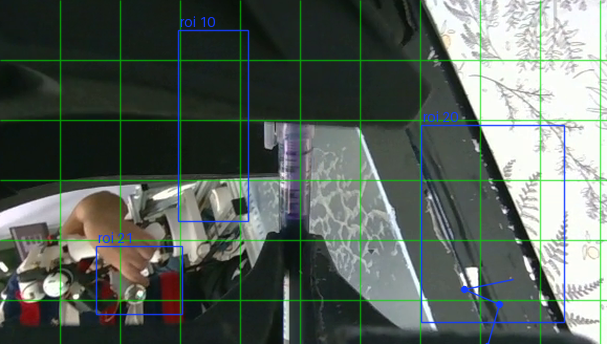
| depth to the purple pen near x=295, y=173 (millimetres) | 131 |
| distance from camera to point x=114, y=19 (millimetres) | 70 |
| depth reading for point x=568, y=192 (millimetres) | 276 |
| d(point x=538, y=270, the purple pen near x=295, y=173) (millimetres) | 249 |
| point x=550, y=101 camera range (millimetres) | 275 |
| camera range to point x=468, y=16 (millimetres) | 317 |
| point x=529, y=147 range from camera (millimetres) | 293 |
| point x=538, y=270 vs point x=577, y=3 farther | point x=538, y=270 |
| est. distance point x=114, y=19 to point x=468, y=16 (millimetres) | 299 |
